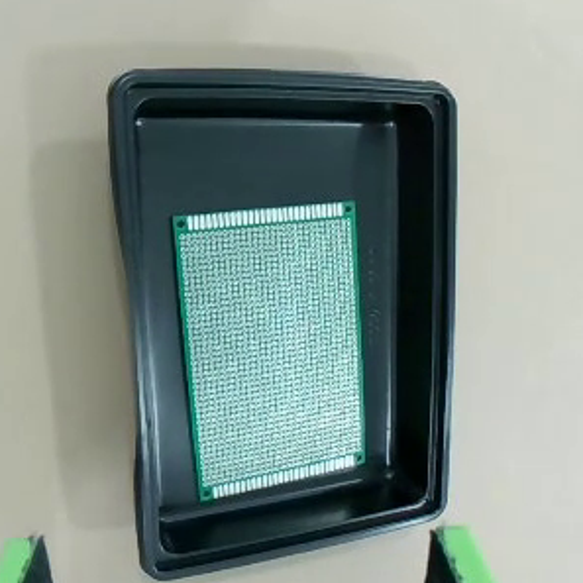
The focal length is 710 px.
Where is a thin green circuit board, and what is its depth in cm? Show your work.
Position in the image: (267, 277)
Opposite edges: (263, 208), (285, 484)
Span in the image = √((285 - 263)² + (484 - 208)²) = 277 px
True span ≈ 12.0 cm
Distance from the camera = focal length · true span / span in the image = 710 · 12.0 / 277 = 30.8 cm
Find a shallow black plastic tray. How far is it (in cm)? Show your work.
Position in the image: (203, 140)
Opposite edges: (281, 71), (281, 554)
Span in the image = 554 - 71 = 483 px
True span ≈ 18.9 cm
Distance from the camera = focal length · true span / span in the image = 710 · 18.9 / 483 = 27.8 cm
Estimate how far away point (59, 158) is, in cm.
25.4
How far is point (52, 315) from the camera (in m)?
0.263
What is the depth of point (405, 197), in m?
0.296
